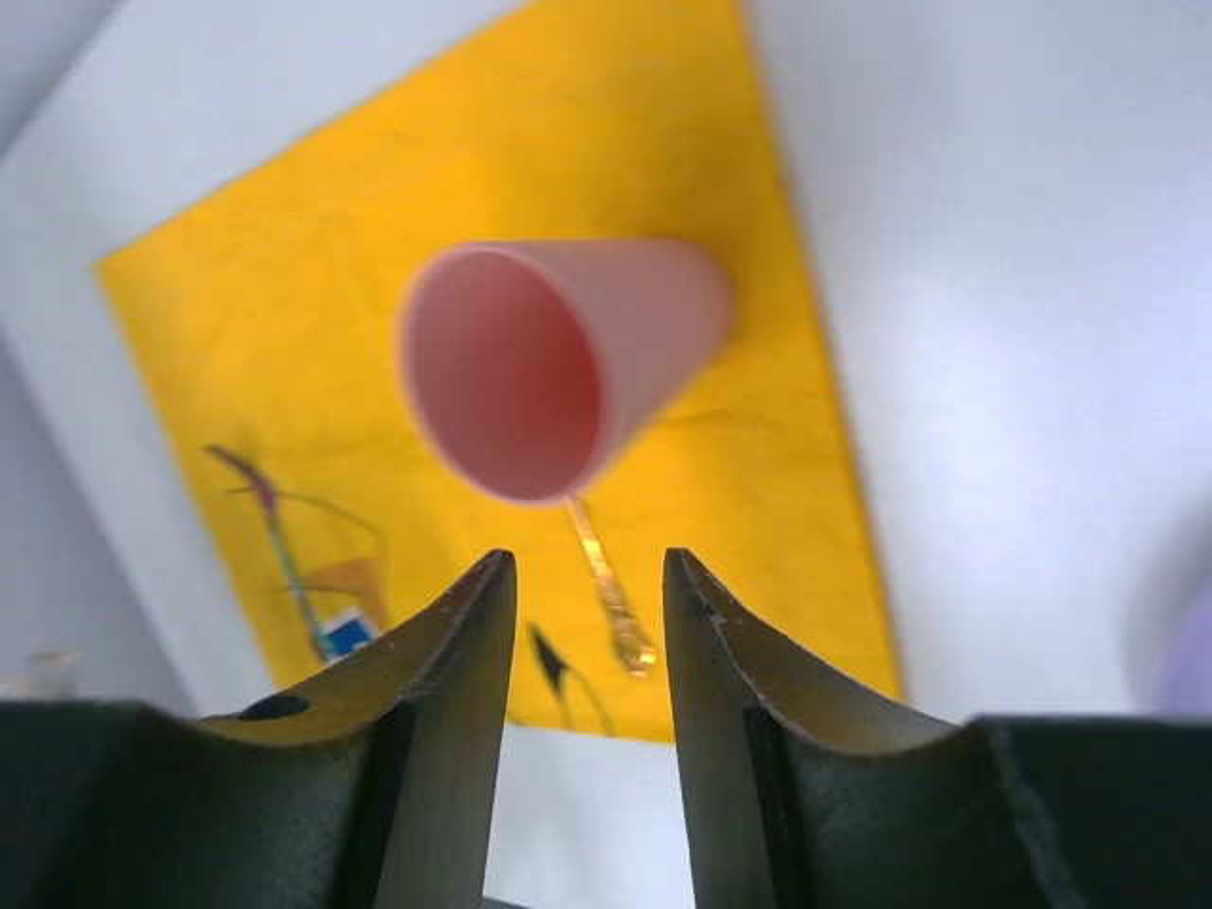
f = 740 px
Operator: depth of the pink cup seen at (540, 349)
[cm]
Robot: 29.2 centimeters
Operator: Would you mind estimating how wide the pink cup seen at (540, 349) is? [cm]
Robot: 10.5 centimeters
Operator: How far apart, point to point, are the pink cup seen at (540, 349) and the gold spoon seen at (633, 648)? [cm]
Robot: 20.4 centimeters
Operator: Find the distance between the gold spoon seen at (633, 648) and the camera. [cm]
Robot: 42.4 centimeters
